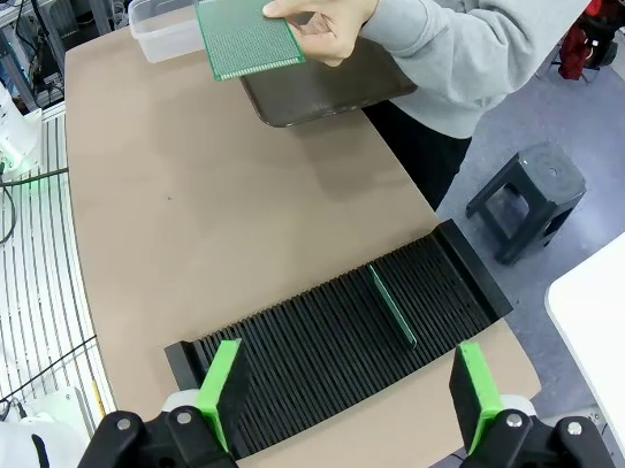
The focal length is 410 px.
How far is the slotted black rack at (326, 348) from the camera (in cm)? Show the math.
Physical span ≈ 17.7 cm
Edge pixels: (318, 287), (367, 397)
Span in the image = √((367 - 318)² + (397 - 287)²) = 120 px
Distance = focal length × physical span / span in the image = 410 × 17.7 / 120 = 60.5 cm
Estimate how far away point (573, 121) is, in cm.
218.7
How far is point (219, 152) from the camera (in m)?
0.731
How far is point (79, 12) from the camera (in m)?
1.861
